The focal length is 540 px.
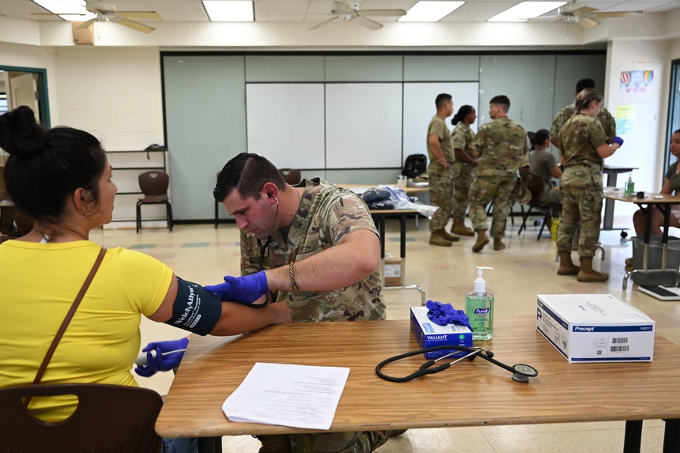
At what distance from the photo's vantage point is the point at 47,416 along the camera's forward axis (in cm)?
113

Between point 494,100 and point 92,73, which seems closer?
point 494,100

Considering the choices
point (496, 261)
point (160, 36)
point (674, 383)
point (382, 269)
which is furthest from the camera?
point (160, 36)

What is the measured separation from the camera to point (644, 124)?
25.4 ft

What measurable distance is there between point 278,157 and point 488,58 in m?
3.43

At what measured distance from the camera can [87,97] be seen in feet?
24.6

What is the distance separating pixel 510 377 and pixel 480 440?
43.6 inches

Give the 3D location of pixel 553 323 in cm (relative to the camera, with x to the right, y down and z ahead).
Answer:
(58, 26, 148)

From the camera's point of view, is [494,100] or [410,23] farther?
[410,23]

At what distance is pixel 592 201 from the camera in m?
4.65

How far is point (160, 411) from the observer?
44.5 inches

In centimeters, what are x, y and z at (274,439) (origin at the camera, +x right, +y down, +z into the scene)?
(-23, 76, 193)

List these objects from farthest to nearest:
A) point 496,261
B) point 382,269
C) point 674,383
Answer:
point 496,261 > point 382,269 > point 674,383

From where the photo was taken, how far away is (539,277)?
16.1 ft

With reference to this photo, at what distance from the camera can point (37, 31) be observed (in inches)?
274

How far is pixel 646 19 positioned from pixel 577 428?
22.3ft

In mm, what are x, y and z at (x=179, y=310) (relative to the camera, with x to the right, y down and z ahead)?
(-386, 202, 1298)

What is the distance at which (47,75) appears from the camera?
733 centimetres

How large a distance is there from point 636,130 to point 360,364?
25.6ft

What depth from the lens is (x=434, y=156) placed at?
642 centimetres

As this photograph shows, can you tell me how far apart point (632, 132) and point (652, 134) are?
0.31 metres

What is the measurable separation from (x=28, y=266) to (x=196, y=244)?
17.9 feet

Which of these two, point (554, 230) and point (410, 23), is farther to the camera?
point (410, 23)
